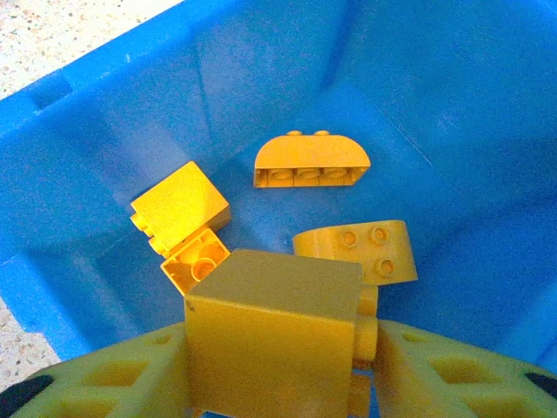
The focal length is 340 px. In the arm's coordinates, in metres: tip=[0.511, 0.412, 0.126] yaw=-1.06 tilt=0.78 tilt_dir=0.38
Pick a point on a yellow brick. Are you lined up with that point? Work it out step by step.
Yellow brick: pixel (271, 318)
Going straight down, the gripper lands at: (284, 339)
Offset right in the image: about -0.005 m
Offset up in the image: about 0.005 m
Image right, in the arm's axes = (cos(yaw), sin(yaw)) = (cos(-1.06), sin(-1.06)) = (0.489, -0.872)
Image up, in the arm's axes = (-sin(yaw), cos(yaw)) = (0.872, 0.489)
Move = offset right * image right + offset up * image up = -0.005 * (0.489, -0.872) + 0.005 * (0.872, 0.489) = (0.002, 0.007) m
Goal = tip + move = (0.511, 0.412) + (0.002, 0.007) = (0.513, 0.419) m
Length of the move = sqrt(0.002^2 + 0.007^2) = 0.007 m
Lined up (within 0.02 m)? 0.007 < 0.02, so yes
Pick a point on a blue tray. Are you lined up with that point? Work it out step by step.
Blue tray: pixel (261, 70)
Going straight down, the gripper lands at: (284, 339)
Offset right in the image: about -0.005 m
Offset up in the image: about 0.118 m
Image right, in the arm's axes = (cos(yaw), sin(yaw)) = (cos(-1.06), sin(-1.06)) = (0.489, -0.872)
Image up, in the arm's axes = (-sin(yaw), cos(yaw)) = (0.872, 0.489)
Move = offset right * image right + offset up * image up = -0.005 * (0.489, -0.872) + 0.118 * (0.872, 0.489) = (0.100, 0.062) m
Goal = tip + move = (0.511, 0.412) + (0.100, 0.062) = (0.611, 0.474) m
Length of the move = sqrt(0.100^2 + 0.062^2) = 0.118 m
Lined up (within 0.02 m)? 0.118 >= 0.02, so no
